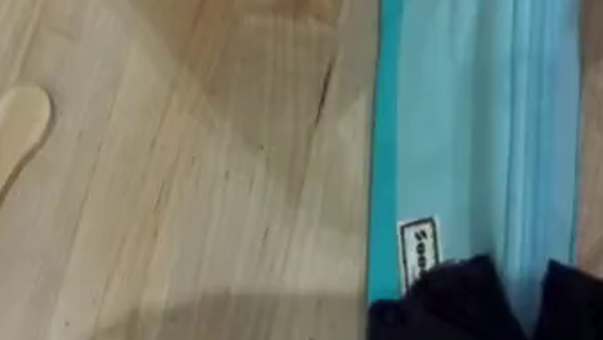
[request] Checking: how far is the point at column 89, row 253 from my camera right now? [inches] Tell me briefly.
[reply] About 11.1 inches from the camera.
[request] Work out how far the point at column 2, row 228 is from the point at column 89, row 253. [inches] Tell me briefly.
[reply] approx 1.6 inches
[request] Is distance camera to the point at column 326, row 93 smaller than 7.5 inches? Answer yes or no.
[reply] No.
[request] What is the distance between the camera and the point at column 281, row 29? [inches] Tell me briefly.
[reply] Somewhere near 12.2 inches.
